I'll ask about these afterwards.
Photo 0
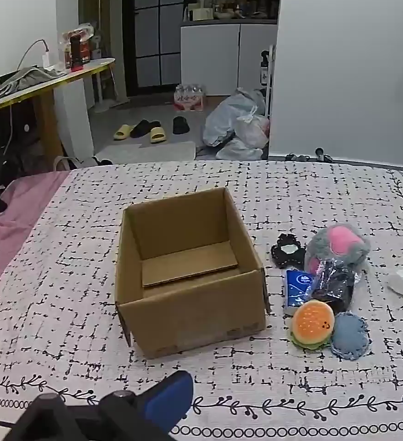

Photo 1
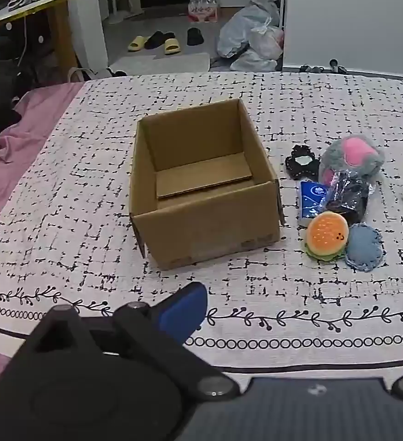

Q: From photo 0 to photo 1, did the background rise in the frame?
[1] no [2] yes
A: 2
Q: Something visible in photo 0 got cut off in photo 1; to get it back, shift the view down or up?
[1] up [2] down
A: 1
